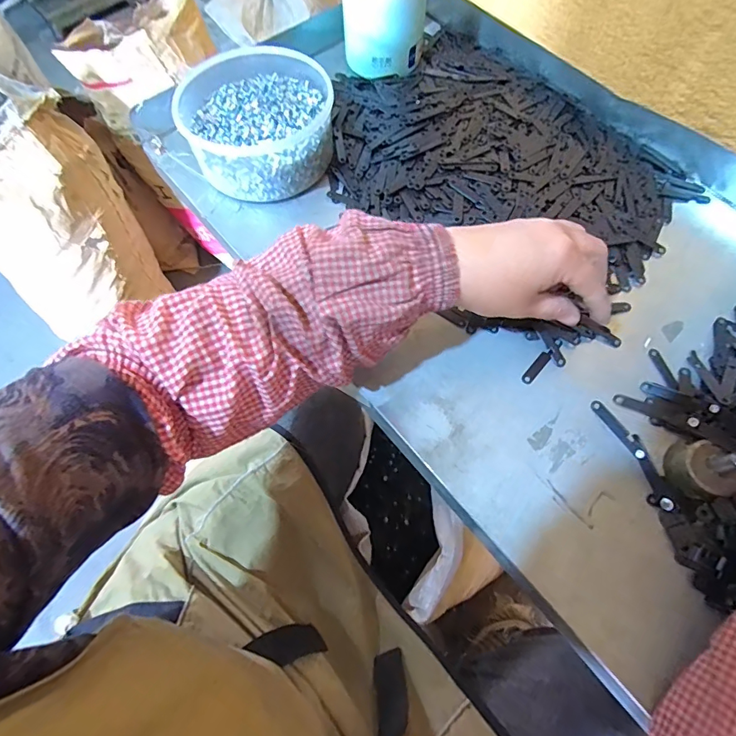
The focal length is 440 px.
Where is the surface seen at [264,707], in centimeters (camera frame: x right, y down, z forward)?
(-5.8, 19.1, 25.0)

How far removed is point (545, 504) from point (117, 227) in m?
1.150

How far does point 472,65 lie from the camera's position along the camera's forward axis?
20.10 inches

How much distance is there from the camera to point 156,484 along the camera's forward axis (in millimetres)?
265

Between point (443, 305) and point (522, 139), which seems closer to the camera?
point (443, 305)

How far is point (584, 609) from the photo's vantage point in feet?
0.959

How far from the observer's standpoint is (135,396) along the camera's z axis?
0.252m

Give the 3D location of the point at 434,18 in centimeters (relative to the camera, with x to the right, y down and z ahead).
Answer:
(8.5, -44.5, 56.6)

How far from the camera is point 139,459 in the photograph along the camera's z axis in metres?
0.248

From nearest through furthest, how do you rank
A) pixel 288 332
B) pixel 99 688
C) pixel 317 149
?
1. pixel 99 688
2. pixel 288 332
3. pixel 317 149

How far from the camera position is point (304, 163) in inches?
17.05

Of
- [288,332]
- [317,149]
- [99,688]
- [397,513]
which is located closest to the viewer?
[99,688]

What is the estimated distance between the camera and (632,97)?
111.6 cm

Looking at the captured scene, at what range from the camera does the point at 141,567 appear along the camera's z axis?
45.5 centimetres

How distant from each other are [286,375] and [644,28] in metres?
1.288

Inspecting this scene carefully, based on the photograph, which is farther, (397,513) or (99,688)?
(397,513)

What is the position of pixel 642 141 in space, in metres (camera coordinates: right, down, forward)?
(0.285, -0.236, 0.462)

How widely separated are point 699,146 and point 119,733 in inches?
25.05

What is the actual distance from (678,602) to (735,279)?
0.283 metres

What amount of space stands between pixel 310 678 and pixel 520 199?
1.556 ft

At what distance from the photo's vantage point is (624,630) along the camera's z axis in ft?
0.944

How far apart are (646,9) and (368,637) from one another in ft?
4.516

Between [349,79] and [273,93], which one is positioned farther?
[349,79]
